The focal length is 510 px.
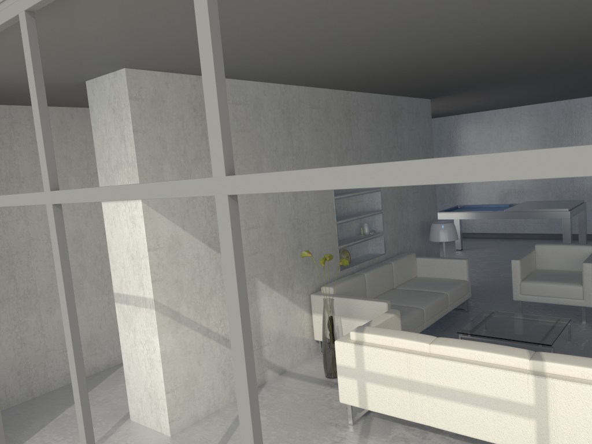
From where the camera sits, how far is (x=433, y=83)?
5.34m

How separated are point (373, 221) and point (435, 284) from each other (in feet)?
3.23

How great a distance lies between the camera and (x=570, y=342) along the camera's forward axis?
15.0ft

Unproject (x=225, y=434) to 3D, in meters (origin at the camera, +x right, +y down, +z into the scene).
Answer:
(-0.48, 1.46, 3.52)

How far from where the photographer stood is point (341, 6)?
2.41m

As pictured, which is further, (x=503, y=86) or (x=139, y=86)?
(x=503, y=86)

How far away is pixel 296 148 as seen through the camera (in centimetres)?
464

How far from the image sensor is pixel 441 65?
4284 mm

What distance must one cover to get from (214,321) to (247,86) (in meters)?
1.89

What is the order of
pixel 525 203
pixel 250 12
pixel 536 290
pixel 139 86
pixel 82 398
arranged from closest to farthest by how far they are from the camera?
pixel 82 398, pixel 250 12, pixel 139 86, pixel 536 290, pixel 525 203

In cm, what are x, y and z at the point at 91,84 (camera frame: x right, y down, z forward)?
(-142, -95, 355)

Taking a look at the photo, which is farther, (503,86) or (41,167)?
(503,86)

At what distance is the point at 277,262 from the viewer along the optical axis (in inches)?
174

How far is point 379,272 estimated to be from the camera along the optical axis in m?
5.31

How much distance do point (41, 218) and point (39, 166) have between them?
0.45 meters

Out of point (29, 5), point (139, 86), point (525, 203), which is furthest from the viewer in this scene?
point (525, 203)

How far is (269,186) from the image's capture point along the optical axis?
1.24m

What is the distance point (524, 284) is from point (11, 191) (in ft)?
16.3

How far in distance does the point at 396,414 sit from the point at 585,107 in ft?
25.6

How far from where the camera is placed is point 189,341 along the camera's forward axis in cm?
368

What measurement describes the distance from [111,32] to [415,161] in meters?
2.04

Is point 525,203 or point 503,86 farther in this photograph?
point 525,203

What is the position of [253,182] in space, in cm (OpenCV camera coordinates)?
(-11, -10, 127)
